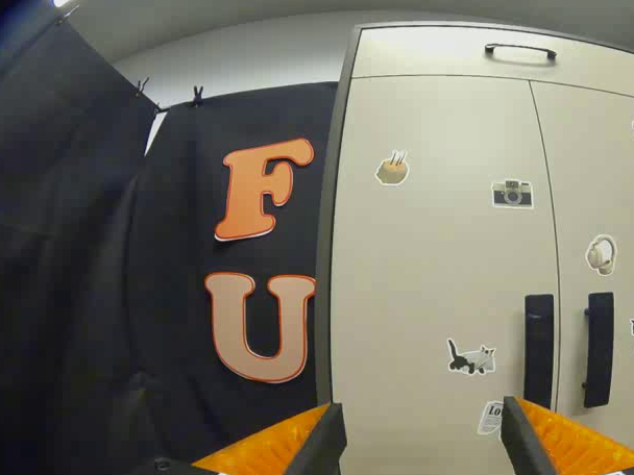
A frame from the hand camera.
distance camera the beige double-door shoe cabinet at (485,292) About 30.3 cm
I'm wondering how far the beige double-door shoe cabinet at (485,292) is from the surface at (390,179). About 17.9 cm
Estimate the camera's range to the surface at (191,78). About 204.8 cm
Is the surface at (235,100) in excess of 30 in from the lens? Yep
